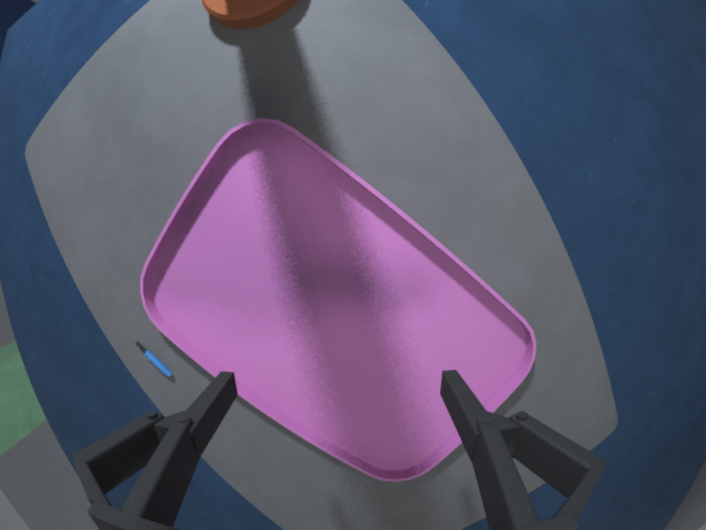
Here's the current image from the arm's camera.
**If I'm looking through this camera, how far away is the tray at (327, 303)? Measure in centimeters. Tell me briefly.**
About 24.7 cm from the camera.

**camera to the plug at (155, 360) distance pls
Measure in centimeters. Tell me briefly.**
Approximately 25.7 cm.

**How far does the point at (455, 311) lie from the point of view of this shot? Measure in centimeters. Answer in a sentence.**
The point at (455, 311) sits about 24.7 cm away.

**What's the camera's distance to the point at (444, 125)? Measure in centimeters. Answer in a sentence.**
It's 22.7 cm away.

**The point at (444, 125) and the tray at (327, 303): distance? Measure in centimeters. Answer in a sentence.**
It comes to 16.4 cm.

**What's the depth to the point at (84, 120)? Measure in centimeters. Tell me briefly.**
22.6 cm or so.

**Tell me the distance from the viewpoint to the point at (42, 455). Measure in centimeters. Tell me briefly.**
122.1 cm.

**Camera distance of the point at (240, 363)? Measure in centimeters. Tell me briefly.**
Maybe 25.7 cm.

